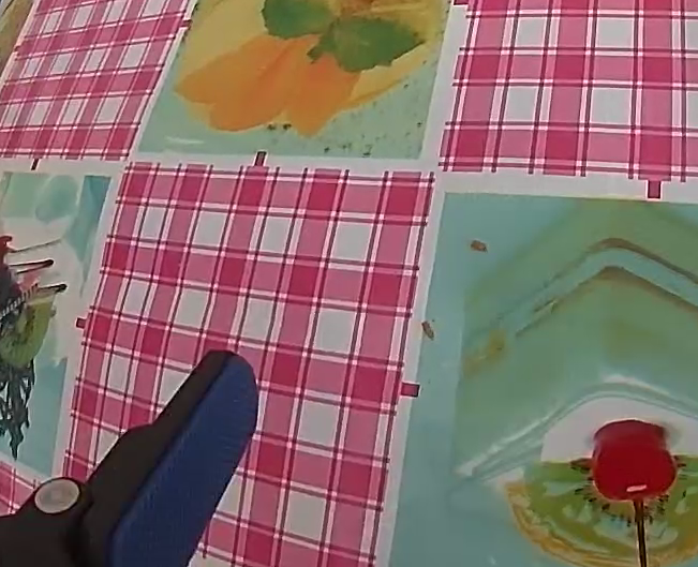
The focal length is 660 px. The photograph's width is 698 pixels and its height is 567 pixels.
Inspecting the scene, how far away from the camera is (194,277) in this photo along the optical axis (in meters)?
0.212

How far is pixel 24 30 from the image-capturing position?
12.15 inches

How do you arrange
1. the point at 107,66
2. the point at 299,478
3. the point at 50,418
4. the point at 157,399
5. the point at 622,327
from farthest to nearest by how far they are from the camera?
the point at 107,66, the point at 50,418, the point at 157,399, the point at 299,478, the point at 622,327

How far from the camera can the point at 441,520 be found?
0.159 m

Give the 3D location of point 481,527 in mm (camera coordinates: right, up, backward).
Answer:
(30, -62, -155)

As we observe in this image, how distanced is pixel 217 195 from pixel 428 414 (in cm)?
10.1

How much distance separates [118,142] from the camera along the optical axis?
0.800 feet

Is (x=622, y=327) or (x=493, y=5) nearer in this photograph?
(x=622, y=327)

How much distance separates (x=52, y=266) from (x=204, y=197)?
0.079 meters

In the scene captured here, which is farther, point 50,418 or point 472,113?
point 50,418

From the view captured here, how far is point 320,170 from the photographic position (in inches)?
7.95

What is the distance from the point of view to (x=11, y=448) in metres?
0.232

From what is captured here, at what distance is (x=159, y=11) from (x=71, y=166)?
7.6 centimetres

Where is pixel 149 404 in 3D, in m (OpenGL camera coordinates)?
(-0.066, -0.040, -0.206)

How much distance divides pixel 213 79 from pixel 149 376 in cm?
10.8

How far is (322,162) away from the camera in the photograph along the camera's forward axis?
0.202 m

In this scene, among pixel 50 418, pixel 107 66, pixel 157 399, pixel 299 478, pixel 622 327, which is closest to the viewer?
pixel 622 327

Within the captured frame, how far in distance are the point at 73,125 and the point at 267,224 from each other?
119 mm

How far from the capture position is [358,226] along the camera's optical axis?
0.191 meters

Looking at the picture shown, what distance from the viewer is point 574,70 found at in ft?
0.577

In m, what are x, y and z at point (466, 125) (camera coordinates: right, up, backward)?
(0.034, 0.046, -0.185)

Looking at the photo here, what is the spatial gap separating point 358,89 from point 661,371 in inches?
4.94

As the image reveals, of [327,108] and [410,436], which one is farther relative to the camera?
[327,108]
